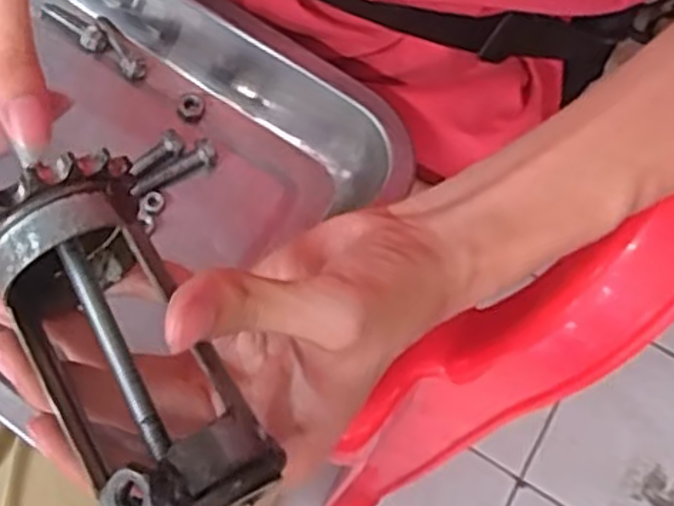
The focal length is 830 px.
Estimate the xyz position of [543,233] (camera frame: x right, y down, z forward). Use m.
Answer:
(0.067, -0.008, 0.301)

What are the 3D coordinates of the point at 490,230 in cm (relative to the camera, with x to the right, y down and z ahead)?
(4.9, -0.9, 29.4)

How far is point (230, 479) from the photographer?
7.99 inches

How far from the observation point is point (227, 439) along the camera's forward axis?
20.9 centimetres

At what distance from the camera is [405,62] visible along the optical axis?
1.379 feet

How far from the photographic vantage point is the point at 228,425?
0.693 feet

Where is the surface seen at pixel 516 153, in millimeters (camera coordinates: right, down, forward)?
(63, -38, 320)

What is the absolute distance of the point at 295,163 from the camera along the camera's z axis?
413mm

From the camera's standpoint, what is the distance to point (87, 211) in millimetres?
226

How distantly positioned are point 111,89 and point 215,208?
0.087 metres

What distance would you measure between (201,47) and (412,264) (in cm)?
20.8

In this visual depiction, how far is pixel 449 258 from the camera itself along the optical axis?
28.5cm

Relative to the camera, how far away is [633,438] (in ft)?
3.205

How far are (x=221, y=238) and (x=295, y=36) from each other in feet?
0.345

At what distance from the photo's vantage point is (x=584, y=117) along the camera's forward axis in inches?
12.60
